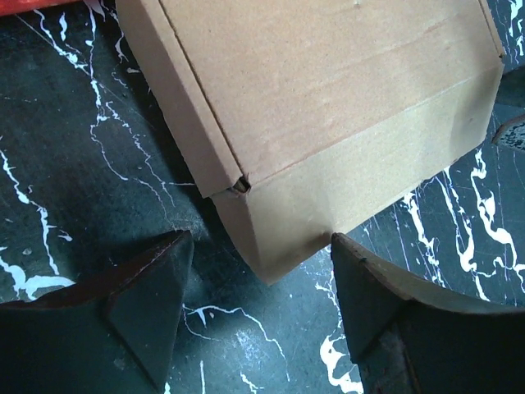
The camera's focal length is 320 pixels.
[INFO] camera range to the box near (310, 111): 12.6 cm
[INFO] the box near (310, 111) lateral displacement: 2.0 cm to the right
